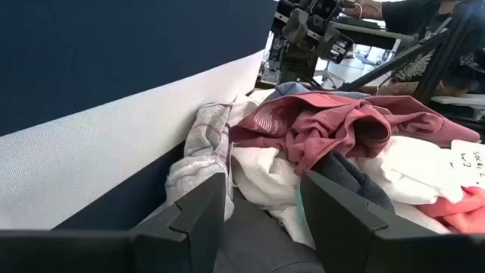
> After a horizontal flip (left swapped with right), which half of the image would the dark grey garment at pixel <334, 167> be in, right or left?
Left.
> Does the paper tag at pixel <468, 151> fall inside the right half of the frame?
Yes.
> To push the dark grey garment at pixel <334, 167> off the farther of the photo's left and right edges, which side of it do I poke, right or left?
Right.
